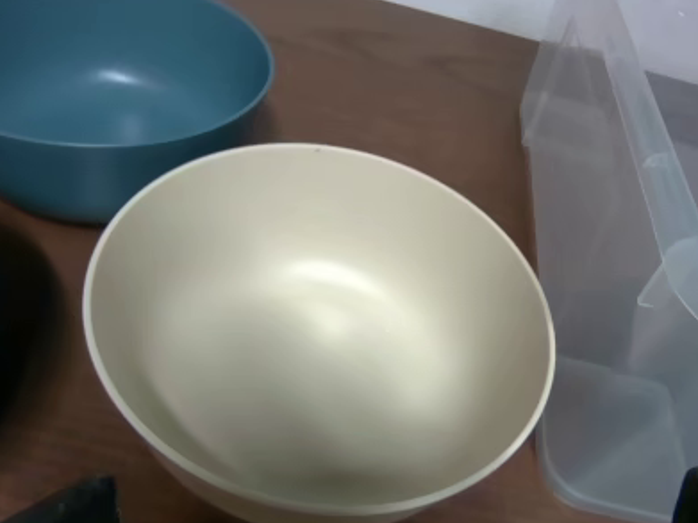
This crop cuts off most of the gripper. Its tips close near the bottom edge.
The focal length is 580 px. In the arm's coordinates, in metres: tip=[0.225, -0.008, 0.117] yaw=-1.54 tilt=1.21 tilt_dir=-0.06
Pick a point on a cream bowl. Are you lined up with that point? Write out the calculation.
Cream bowl: pixel (320, 332)
Spot straight below the gripper: below the image
Error right in the image ≈ 0.000 m
Error up in the image ≈ 0.133 m
Image right, in the arm's axes = (cos(yaw), sin(yaw)) = (cos(-1.54), sin(-1.54)) = (0.031, -1.000)
Image up, in the arm's axes = (-sin(yaw), cos(yaw)) = (1.000, 0.031)
Move = error right · image right + error up · image up = 0.000 · (0.031, -1.000) + 0.133 · (1.000, 0.031) = (0.133, 0.004) m
Target = tip + move = (0.225, -0.008) + (0.133, 0.004) = (0.358, -0.004) m
Length of the move = √(0.133² + 0.004²) = 0.133 m
Lined up (within 0.02 m)? 0.133 ≥ 0.02, so no
